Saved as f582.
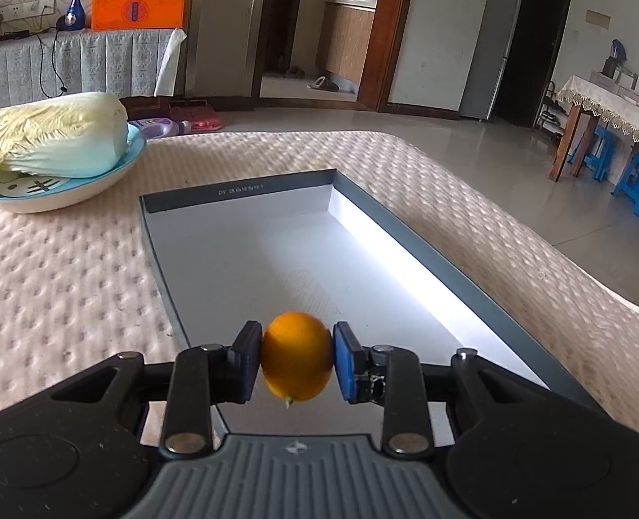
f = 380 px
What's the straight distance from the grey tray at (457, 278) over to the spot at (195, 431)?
About 8.3 in

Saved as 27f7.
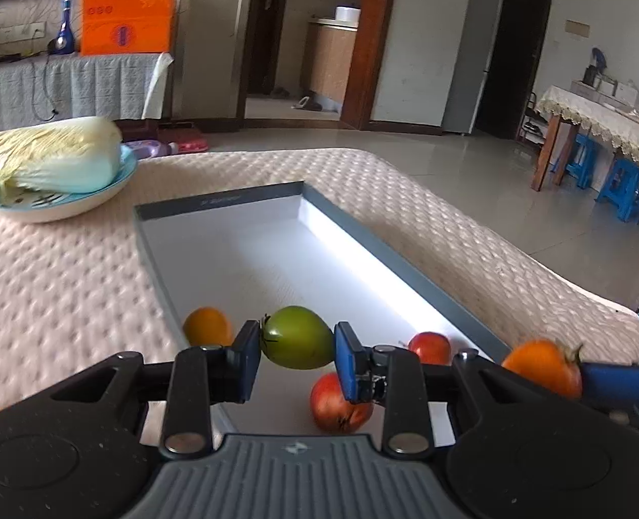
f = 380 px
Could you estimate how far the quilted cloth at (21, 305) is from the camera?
About 8.7 in

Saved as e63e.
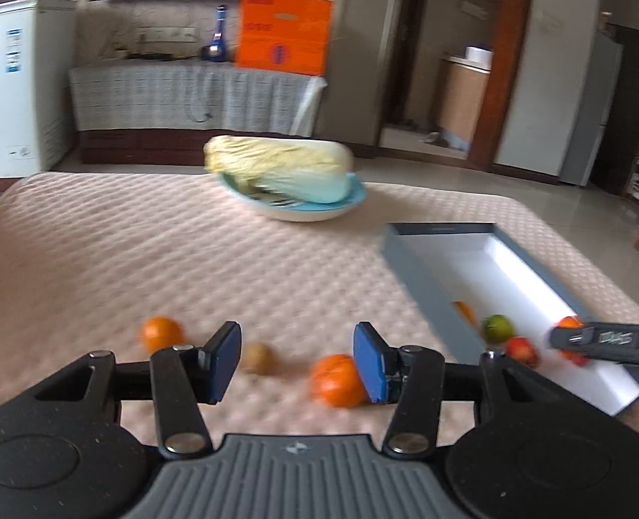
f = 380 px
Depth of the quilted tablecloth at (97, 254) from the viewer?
About 13.6 in

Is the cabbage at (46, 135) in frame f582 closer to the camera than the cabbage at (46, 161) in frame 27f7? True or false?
True

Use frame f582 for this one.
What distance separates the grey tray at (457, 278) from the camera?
About 9.4 in

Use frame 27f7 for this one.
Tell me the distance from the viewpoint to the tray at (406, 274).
About 11.2 in

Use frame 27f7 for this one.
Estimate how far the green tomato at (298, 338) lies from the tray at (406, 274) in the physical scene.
About 6.4 in

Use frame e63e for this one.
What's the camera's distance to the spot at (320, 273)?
About 15.4 in

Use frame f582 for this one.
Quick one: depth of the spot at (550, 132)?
About 130.1 in

